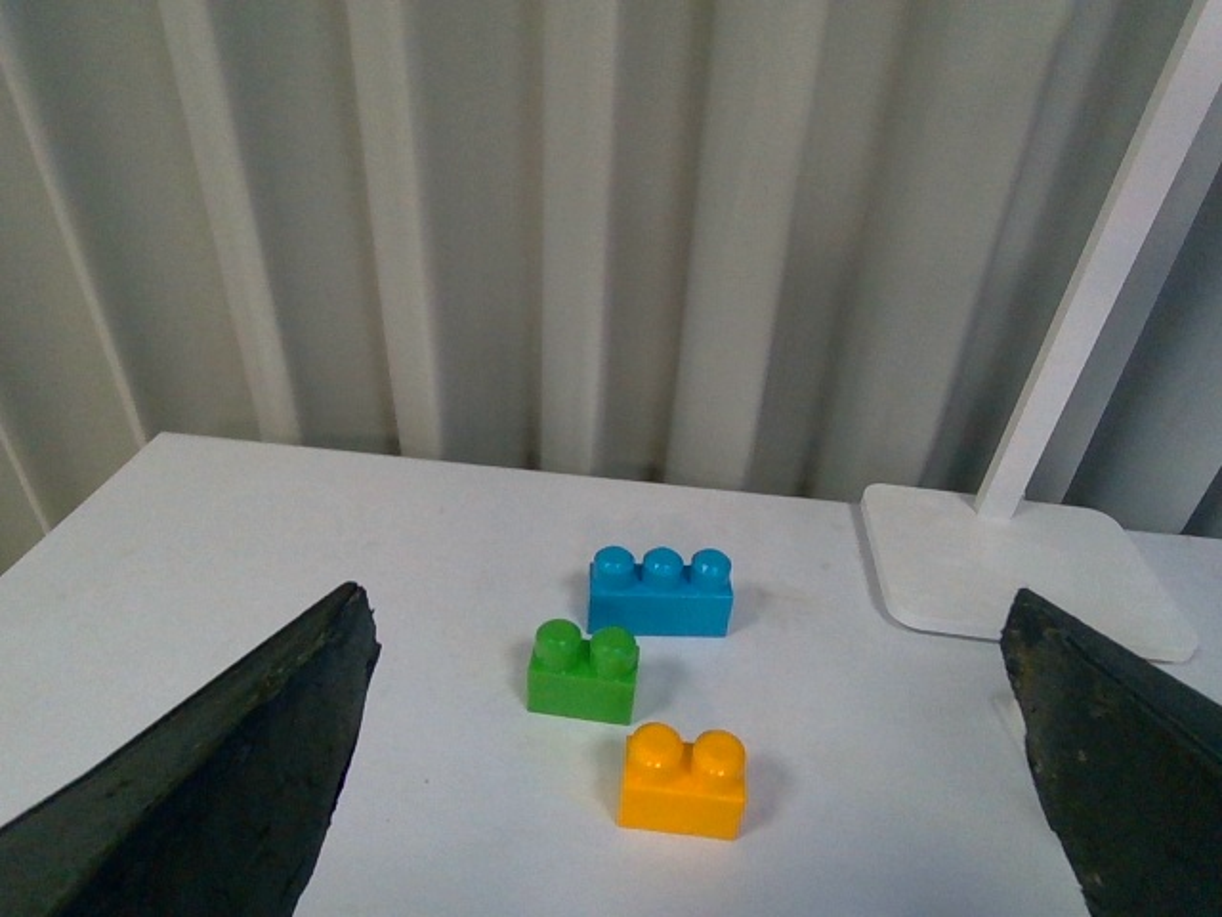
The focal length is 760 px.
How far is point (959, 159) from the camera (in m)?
0.560
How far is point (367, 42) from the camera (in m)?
0.542
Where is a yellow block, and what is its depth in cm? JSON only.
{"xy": [684, 788], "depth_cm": 38.1}
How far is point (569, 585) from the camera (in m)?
0.562
